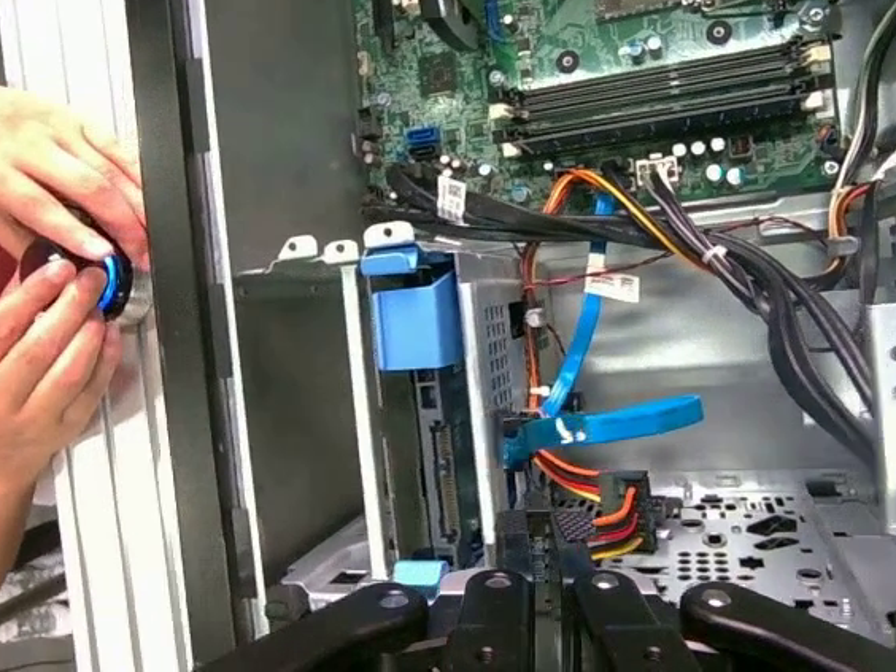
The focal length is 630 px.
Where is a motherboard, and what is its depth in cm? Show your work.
Pixel: (537, 43)
Endpoints: (358, 58), (831, 58)
Size in pixels = 831 − 358 = 473 px
Physical size ≈ 24.2 cm
Depth = focal length × physical size / size in pixels = 630 × 24.2 / 473 = 32.2 cm
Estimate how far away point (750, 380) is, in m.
0.325
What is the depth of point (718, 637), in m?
0.102
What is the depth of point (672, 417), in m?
0.195
